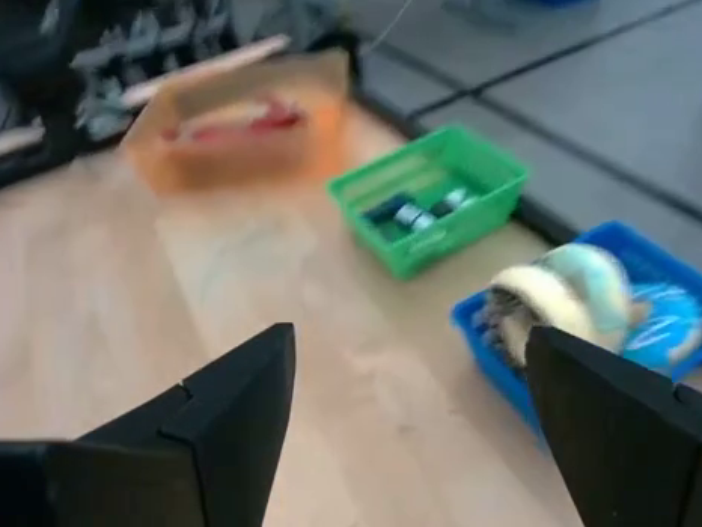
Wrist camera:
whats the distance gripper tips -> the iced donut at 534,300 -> Around 0.181 metres
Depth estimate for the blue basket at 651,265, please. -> Around 0.339 metres
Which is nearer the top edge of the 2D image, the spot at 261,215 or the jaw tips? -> The spot at 261,215
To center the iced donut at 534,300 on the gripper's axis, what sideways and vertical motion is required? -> 0.084 metres right, 0.061 metres down
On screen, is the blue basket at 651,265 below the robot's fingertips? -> No
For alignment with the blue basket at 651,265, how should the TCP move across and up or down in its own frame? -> 0.192 metres right, 0.069 metres down
